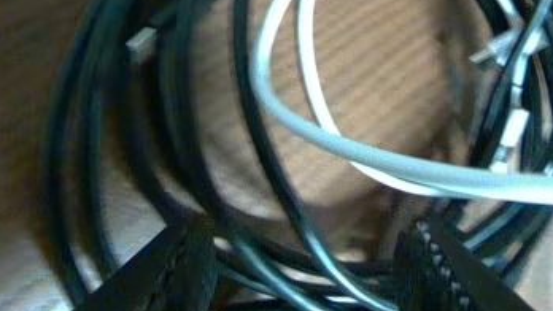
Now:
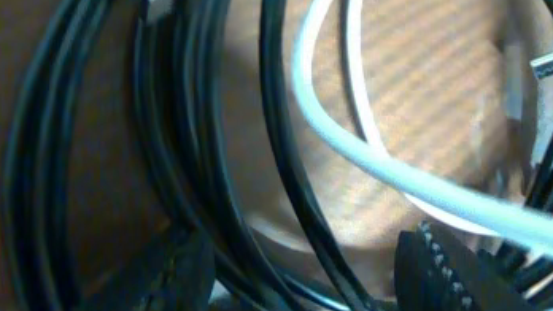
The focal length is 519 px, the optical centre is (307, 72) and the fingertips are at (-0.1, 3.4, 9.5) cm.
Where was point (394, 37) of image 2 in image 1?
[361, 39]
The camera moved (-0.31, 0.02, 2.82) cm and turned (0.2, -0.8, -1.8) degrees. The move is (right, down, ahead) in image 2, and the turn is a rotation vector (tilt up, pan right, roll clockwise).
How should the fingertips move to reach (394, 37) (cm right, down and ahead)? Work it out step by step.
Same point in image 1: (361, 39)
Lens distortion: small
Corrected for the turn = (361, 39) rotated by (-0.2, 0.8, 1.8) degrees = (369, 43)
Parallax in x = 369 - 394 = -25 px
Pixels from centre = 369 - 307 = 62 px
Depth = (focal length · move right - pixels from centre · move ahead) / parallax = (519 · (-0.31) - 62 · 2.82) / (-25) = (-160.89 - 174.84) / (-25) = -335.73 / (-25) = 13.4 cm
Right of the camera = (x - centre x) · depth / focal length = (394 - 307) · 13.4 / 519 = 2.2 cm
Down from the camera = (y - centre y) · depth / focal length = (37 - 72) · 13.4 / 519 = -0.9 cm
Offset = (right, down, depth) - fingertips = (2.2, -0.9, 13.4) - (-0.1, 3.4, 9.5) = (2.3, -4.3, 3.9) cm
Is that point where the fingertips would close? no
